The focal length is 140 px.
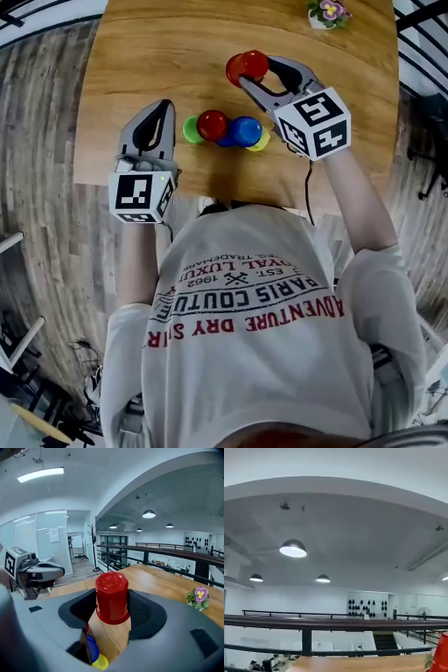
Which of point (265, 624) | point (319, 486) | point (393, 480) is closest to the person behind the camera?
point (265, 624)

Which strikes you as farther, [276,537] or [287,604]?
[287,604]

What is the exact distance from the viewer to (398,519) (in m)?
3.457

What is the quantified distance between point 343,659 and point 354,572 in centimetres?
550.0

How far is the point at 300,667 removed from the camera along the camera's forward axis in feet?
1.989

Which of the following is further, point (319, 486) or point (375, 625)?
point (319, 486)

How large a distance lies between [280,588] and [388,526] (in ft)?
15.984

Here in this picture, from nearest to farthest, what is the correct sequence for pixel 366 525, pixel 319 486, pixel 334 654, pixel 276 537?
pixel 334 654 < pixel 319 486 < pixel 366 525 < pixel 276 537

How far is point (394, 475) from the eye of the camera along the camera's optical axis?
1.261 m

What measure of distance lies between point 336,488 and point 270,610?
233.93 inches

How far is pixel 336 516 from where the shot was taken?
3811 mm

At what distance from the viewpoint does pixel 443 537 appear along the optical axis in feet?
11.382

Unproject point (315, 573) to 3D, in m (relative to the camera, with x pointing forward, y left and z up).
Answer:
(6.306, 0.862, -0.530)

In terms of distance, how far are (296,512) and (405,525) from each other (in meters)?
2.725

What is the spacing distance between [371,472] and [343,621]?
1.276 metres

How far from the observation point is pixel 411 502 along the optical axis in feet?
4.158

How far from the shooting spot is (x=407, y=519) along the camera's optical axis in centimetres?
337.2

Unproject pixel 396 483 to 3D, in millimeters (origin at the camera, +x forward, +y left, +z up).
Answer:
(1207, -474, 706)

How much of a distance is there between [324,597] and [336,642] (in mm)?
1911

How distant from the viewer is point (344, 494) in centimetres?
141.1

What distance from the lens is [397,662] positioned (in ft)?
1.908

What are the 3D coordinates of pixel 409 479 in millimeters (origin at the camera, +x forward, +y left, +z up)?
(1237, -606, 799)

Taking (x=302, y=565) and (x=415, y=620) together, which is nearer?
(x=415, y=620)
